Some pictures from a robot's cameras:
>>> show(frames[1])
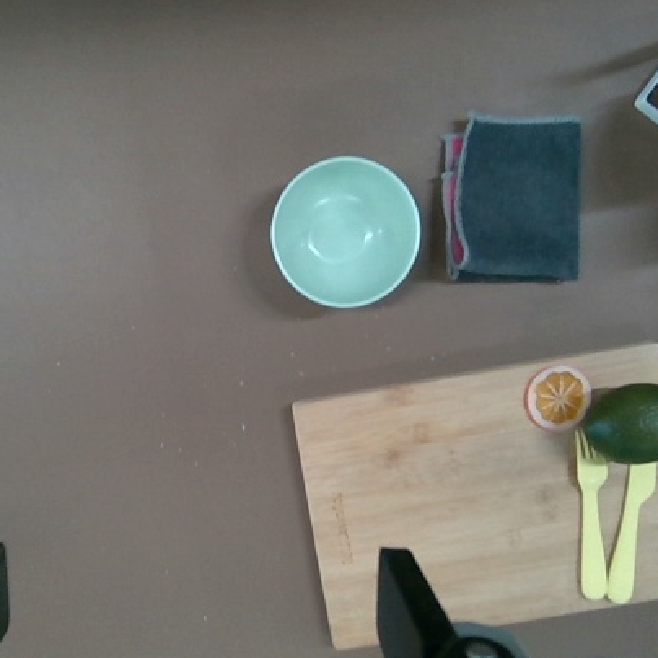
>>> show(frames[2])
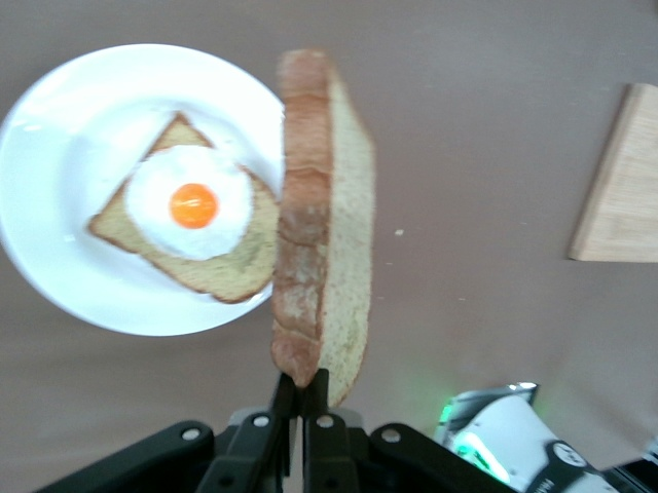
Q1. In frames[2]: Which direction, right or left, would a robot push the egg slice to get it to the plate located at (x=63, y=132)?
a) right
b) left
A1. b

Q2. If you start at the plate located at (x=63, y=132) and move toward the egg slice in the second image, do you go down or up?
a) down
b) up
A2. a

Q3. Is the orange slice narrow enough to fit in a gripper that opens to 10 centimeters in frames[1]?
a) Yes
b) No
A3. a

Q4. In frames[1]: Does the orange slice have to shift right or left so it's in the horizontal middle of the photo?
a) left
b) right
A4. a

